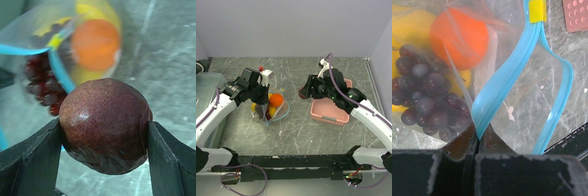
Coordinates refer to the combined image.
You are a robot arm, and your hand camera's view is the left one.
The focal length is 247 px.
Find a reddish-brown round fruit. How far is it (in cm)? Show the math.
Position in the image: (105, 129)
Edge pixels: (98, 171), (110, 78)
Span in the image = sqrt((110 - 98)**2 + (171 - 78)**2) = 94 px
True span ~ 5.3 cm
Depth = focal length * true span / span in the image = 247 * 5.3 / 94 = 13.9 cm
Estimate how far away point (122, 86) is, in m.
0.14
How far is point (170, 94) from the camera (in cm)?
39.0
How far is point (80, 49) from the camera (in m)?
0.33
